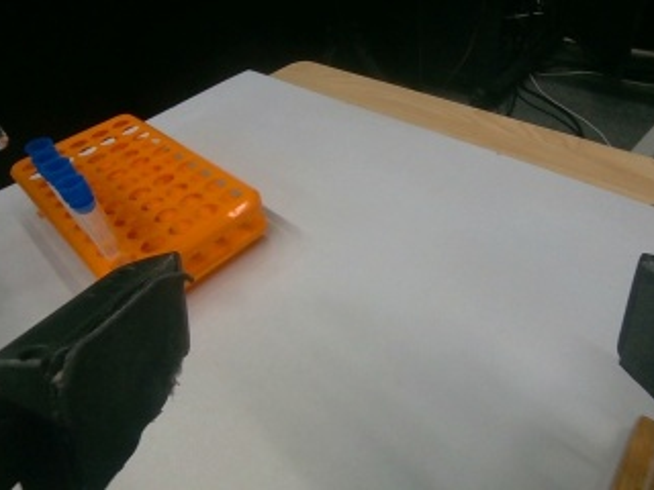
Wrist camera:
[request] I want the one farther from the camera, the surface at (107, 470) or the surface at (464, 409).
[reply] the surface at (464, 409)
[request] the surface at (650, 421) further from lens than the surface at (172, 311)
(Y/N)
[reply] Y
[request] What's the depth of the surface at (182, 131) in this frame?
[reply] 53.9 cm
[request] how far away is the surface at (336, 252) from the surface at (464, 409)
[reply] 15.5 cm
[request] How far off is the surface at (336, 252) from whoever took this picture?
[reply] 35.3 cm
